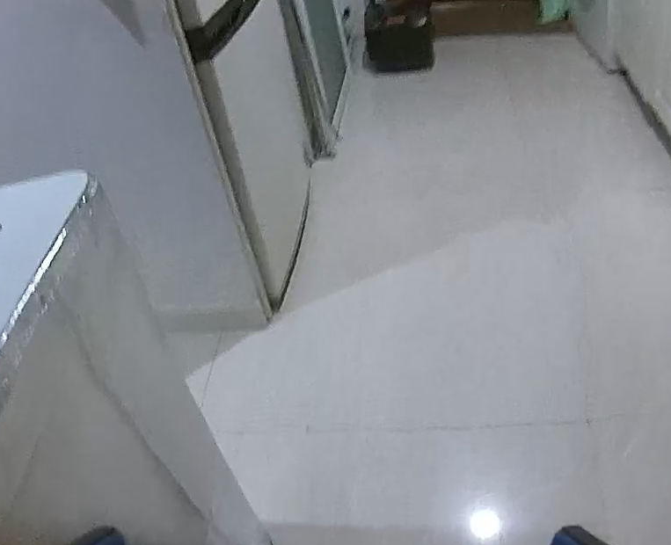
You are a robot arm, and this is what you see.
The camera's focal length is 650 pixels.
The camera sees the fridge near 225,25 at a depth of one thousand two hundred eleven millimetres.
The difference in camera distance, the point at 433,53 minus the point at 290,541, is one thousand five hundred thirty millimetres.
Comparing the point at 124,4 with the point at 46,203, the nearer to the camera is the point at 46,203.
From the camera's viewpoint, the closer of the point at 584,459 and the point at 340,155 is the point at 584,459.
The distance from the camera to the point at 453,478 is one thousand one hundred thirty millimetres.
